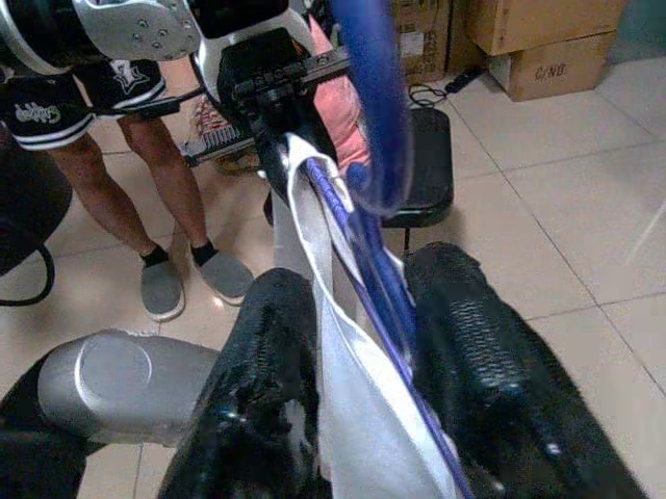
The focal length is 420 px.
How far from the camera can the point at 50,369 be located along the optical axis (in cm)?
31.3

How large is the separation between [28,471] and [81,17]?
29.5cm

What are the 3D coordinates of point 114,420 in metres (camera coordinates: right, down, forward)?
(-0.162, 0.131, 0.309)

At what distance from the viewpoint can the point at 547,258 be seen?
1.086m

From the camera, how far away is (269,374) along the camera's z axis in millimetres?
63

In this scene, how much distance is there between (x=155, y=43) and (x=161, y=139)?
0.745 m

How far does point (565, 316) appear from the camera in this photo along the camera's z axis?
0.979m

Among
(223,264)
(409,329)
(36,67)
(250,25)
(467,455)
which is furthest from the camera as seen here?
(223,264)

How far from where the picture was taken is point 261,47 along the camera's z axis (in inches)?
8.01

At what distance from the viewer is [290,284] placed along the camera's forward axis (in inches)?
3.41

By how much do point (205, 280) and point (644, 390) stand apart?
3.476 feet

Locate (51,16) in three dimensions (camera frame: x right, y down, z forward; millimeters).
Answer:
(-173, -140, 258)

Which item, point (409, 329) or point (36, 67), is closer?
point (409, 329)

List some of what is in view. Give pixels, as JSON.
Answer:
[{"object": "black stool", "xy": [426, 156]}]

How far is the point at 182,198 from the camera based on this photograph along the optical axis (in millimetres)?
1055

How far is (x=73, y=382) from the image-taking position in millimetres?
302

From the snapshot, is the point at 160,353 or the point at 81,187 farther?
the point at 81,187

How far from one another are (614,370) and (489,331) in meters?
1.051
